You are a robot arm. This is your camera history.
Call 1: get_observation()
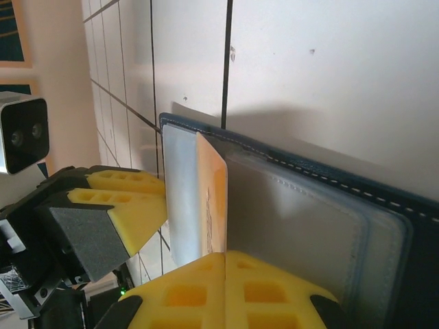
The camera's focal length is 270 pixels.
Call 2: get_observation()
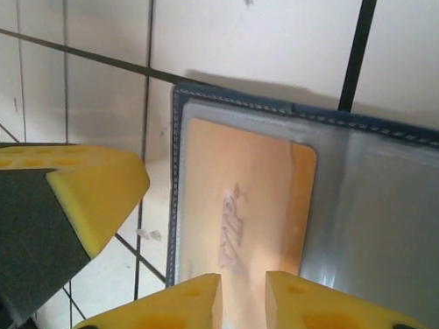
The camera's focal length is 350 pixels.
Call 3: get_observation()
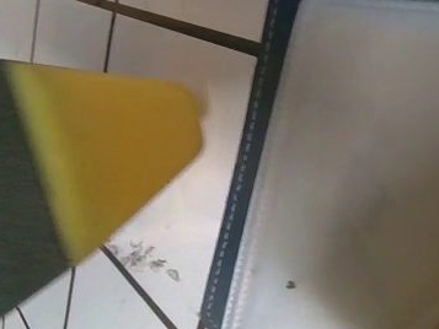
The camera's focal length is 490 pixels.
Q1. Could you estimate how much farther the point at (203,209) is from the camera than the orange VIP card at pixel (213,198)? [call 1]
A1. 2.2 centimeters.

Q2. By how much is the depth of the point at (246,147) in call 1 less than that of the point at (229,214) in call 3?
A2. 3.7 centimeters.

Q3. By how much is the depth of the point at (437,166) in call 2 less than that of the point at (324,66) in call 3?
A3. 3.1 centimeters.

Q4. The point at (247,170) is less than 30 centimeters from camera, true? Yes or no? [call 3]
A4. Yes.

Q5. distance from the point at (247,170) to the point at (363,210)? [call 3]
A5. 4.1 centimeters.

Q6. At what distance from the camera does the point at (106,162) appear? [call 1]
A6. 52.3 centimeters.

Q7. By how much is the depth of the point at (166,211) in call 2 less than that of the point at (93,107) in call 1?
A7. 41.6 centimeters.

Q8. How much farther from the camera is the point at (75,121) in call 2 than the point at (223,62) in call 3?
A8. 8.4 centimeters.

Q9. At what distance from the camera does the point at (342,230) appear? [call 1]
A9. 7.1 centimeters.

